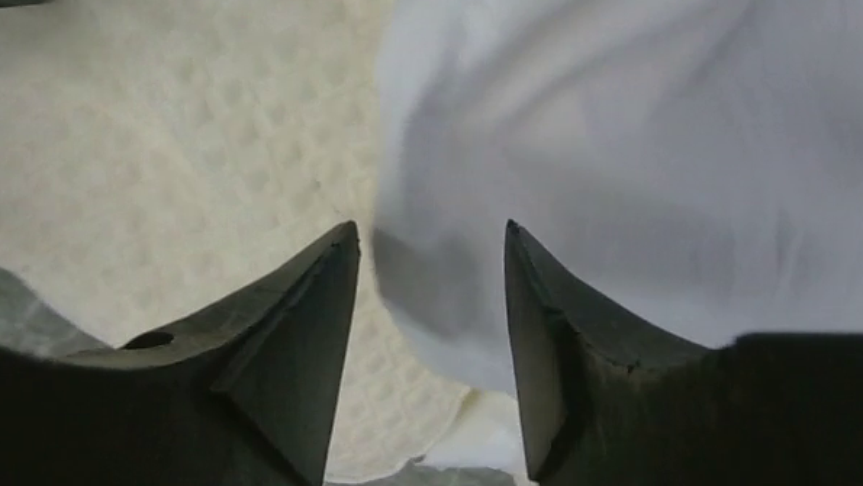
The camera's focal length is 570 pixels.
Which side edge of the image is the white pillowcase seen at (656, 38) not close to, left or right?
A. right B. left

B

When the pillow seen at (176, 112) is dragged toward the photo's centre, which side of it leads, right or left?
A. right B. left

A

